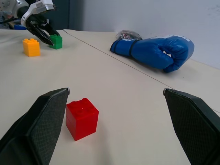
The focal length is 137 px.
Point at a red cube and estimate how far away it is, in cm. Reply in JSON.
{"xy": [81, 118], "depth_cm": 15.3}
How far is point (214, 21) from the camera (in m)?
0.567
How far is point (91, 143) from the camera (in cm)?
16.7
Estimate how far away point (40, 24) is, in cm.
40.9
